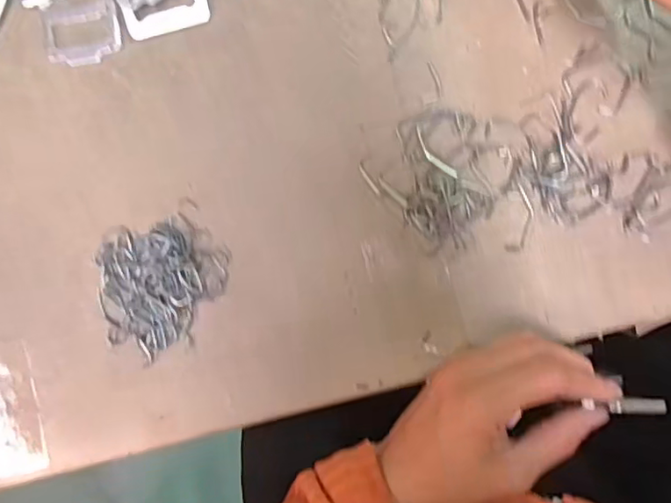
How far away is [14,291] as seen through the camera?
0.366 metres

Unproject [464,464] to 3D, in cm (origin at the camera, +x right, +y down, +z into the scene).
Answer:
(6.2, 10.4, 29.1)

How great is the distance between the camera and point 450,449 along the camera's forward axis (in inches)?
11.47

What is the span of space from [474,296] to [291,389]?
122 mm

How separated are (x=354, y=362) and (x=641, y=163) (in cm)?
19.9

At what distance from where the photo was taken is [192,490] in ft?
4.018

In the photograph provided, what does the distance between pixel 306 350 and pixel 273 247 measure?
0.065m

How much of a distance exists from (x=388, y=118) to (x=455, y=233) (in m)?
0.079

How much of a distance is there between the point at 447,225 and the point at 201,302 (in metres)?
0.156

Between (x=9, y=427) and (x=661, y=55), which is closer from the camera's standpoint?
(x=661, y=55)

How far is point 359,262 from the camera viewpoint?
1.146ft

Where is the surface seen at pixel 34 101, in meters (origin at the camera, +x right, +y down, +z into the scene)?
(-0.195, -0.097, 0.361)

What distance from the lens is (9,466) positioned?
14.34 inches

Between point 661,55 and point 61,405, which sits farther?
point 61,405

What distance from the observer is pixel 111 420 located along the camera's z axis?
359 mm

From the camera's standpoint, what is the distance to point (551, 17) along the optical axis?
33.4cm

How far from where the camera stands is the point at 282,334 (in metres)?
0.353

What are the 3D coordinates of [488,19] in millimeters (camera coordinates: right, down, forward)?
(89, -136, 336)

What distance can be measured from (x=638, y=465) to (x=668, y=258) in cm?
19.8

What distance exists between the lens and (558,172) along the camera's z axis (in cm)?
33.5
